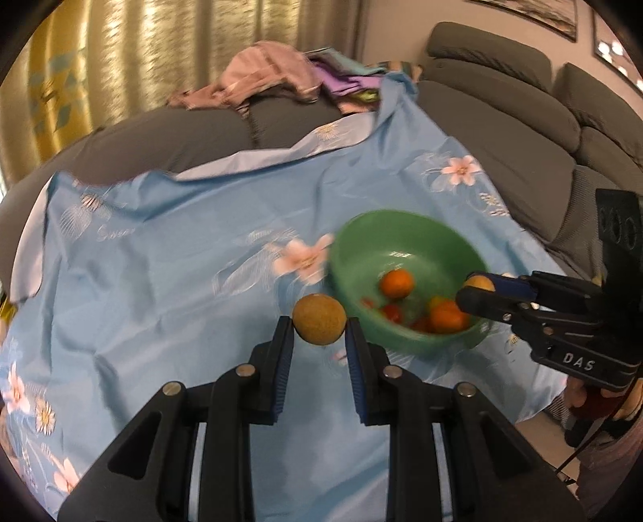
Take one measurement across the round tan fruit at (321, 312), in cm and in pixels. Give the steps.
True size ≈ 2.5 cm
Edge pixels: (309, 343), (328, 295)
Size in pixels = sqrt((328 - 309)^2 + (343 - 295)^2) = 52 px
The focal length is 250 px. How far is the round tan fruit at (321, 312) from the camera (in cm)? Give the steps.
Depth = focal length * true size / size in pixels = 250 * 2.5 / 52 = 12.0 cm
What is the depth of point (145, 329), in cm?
22.6
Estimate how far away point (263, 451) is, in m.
0.180
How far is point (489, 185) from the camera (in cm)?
52.6
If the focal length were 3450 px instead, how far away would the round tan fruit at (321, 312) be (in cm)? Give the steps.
Depth = focal length * true size / size in pixels = 3450 * 2.5 / 52 = 165.9 cm
